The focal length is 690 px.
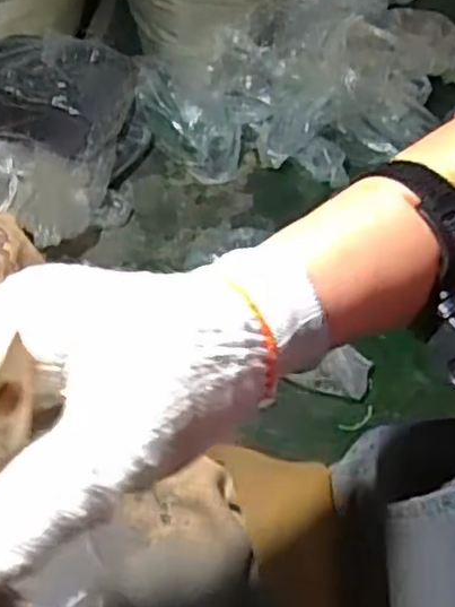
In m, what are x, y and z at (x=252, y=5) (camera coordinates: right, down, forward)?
(0.052, -0.630, 1.404)

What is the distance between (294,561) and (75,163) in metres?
0.884

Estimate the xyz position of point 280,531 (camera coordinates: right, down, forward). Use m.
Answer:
(0.031, 0.135, 0.430)

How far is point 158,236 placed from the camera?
1266 millimetres

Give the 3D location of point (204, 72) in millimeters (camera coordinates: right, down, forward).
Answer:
(-50, -501, 1448)

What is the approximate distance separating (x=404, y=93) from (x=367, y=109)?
0.094m

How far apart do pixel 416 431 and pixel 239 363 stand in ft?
0.898

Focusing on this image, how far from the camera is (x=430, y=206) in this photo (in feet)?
1.041

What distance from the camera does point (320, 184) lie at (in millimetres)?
1356

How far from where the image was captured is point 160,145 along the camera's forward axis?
1.354 m

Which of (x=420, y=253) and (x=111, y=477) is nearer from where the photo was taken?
(x=111, y=477)

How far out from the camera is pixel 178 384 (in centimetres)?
21.4

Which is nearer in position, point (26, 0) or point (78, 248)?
point (78, 248)

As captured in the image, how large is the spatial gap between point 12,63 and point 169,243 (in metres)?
0.429

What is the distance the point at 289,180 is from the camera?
1.319 metres

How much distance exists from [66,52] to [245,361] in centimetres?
113.3

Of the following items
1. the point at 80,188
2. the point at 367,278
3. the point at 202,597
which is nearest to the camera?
the point at 367,278

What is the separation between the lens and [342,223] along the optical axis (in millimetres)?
319

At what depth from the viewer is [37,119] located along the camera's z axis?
1128mm

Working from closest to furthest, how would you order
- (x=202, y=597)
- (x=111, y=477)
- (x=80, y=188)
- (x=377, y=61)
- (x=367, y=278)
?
(x=111, y=477), (x=367, y=278), (x=202, y=597), (x=80, y=188), (x=377, y=61)

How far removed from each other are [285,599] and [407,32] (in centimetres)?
126.6

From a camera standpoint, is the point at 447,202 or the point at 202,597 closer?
the point at 447,202

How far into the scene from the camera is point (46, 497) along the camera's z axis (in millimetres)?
195
